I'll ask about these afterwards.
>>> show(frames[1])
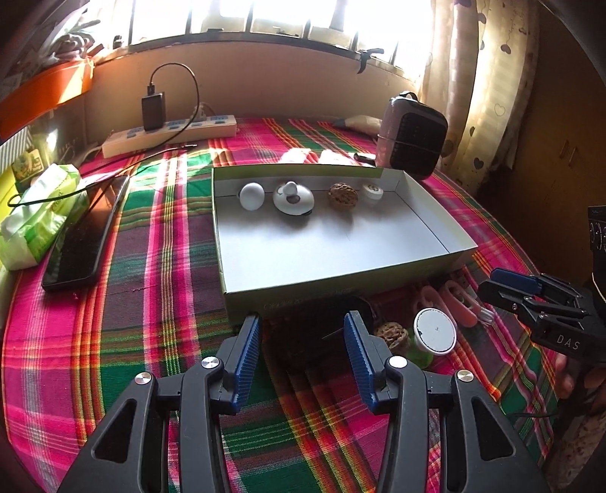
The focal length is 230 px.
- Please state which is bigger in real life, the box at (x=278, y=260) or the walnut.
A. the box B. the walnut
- A
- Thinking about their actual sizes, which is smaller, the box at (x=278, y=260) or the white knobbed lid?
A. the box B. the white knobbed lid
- B
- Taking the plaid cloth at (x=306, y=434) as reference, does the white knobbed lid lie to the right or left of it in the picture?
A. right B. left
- A
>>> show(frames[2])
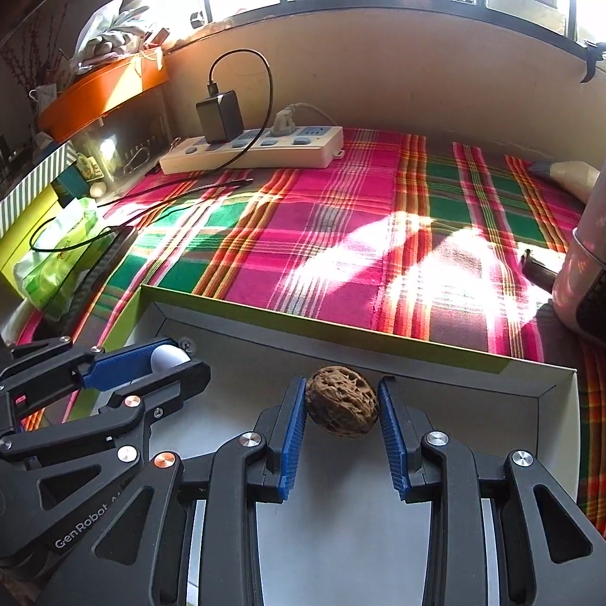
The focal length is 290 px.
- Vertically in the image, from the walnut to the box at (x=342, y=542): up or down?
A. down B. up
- A
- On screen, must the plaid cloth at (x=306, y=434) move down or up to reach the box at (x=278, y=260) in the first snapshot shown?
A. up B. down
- A
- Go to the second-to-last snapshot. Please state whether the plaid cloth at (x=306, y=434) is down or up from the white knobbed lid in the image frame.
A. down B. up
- A
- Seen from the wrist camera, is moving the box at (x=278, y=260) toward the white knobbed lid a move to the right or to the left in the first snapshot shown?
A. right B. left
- A
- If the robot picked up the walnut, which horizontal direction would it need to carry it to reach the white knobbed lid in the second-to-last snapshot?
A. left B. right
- B
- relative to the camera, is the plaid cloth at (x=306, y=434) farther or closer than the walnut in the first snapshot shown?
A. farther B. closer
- B
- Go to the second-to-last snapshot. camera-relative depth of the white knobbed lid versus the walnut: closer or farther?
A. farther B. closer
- B
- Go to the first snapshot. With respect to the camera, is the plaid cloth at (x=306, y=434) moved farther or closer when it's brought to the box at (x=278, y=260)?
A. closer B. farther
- B
